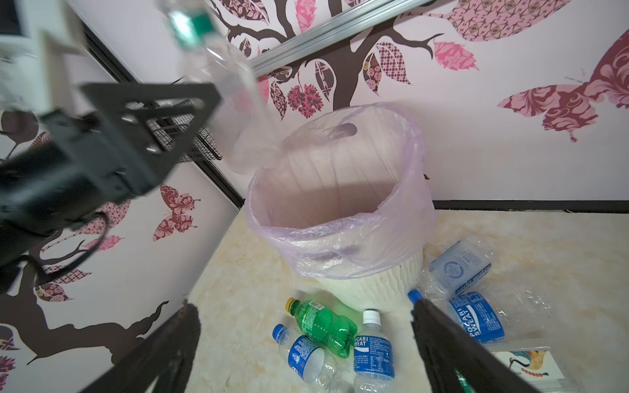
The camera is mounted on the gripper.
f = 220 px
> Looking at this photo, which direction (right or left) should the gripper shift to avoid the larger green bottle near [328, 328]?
left
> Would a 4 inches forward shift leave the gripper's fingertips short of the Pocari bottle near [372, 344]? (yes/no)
yes
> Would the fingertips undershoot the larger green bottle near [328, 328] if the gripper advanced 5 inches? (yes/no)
yes
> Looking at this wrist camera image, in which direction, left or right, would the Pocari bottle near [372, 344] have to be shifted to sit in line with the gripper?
left
